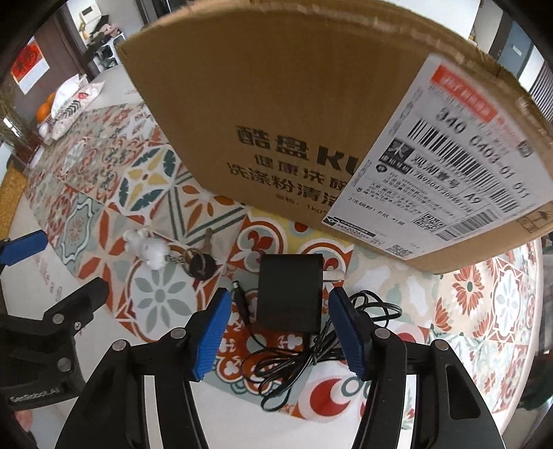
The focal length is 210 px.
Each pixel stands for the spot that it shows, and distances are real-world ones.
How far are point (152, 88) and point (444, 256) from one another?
201mm

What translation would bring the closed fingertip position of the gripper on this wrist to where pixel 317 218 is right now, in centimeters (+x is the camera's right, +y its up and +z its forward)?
(2.5, 5.0, 1.9)

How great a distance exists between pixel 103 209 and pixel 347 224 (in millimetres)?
264

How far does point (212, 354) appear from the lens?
77mm

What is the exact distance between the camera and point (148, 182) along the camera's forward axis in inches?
7.75

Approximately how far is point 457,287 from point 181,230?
0.860 feet

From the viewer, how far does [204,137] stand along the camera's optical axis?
10.5 centimetres

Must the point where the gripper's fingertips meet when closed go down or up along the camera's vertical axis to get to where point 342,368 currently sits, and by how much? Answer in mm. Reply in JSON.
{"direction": "down", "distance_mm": 62}

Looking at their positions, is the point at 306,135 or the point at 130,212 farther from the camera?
the point at 130,212

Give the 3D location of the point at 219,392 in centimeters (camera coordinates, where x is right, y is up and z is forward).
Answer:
(-4.8, -12.2, 13.0)

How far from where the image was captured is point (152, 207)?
0.610ft

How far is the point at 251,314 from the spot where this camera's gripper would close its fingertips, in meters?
0.037

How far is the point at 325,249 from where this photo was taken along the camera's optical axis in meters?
0.165

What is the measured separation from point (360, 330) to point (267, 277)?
6.9 centimetres

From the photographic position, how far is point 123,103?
0.277 metres

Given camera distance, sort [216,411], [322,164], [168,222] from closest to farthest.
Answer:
[322,164] < [216,411] < [168,222]

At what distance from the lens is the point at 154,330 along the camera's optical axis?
0.484 feet

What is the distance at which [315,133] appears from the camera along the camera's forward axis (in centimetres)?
7.5

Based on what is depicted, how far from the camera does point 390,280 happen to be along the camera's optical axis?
0.504 feet

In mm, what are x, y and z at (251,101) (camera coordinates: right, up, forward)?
(-11, 53, 70)

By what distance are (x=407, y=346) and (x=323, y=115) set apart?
0.094 m

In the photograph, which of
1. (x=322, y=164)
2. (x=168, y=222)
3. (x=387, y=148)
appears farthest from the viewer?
(x=168, y=222)

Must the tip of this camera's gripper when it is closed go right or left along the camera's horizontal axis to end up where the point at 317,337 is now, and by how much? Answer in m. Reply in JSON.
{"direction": "right", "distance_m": 0.022}

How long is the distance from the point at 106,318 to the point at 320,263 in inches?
8.35

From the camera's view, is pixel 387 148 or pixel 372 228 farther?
pixel 372 228

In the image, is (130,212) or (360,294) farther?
(130,212)

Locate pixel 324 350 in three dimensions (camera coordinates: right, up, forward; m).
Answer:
(0.027, -0.069, 0.115)
